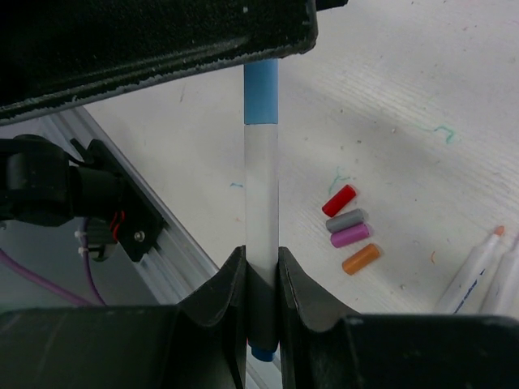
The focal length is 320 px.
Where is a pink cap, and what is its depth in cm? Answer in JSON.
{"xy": [350, 235], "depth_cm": 26.1}
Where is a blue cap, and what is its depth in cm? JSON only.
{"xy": [263, 356], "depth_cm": 12.0}
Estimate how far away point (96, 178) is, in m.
0.385
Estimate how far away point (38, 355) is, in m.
0.031
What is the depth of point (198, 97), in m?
0.378
